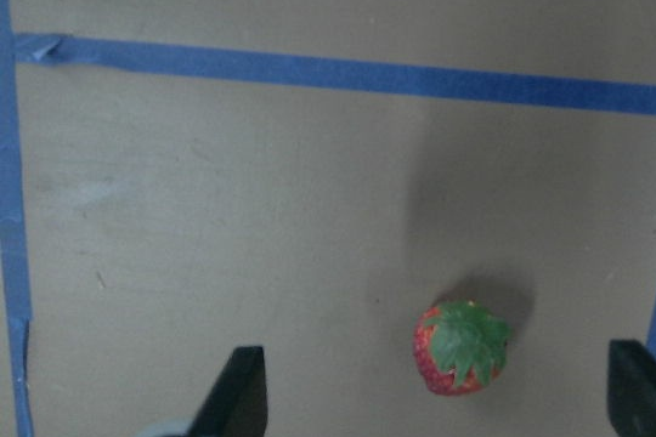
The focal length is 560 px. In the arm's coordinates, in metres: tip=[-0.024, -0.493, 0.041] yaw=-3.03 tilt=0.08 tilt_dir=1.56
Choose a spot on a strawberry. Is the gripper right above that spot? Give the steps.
Strawberry: pixel (459, 340)
Where the gripper would land: (426, 287)
Gap right in the image ≈ 0.010 m
Gap up in the image ≈ -0.007 m
Image right, in the arm's axes = (cos(yaw), sin(yaw)) = (cos(-3.03), sin(-3.03)) = (-0.994, -0.111)
Image up, in the arm's axes = (-sin(yaw), cos(yaw)) = (0.111, -0.994)
Move = gap right * image right + gap up * image up = 0.010 * (-0.994, -0.111) + (-0.007) * (0.111, -0.994) = (-0.011, 0.006) m
New position = tip + move = (-0.024, -0.493) + (-0.011, 0.006) = (-0.035, -0.487) m
Length of the move = sqrt((-0.011)^2 + 0.006^2) = 0.013 m
Lined up (within 0.02 m)? 0.013 < 0.02, so yes
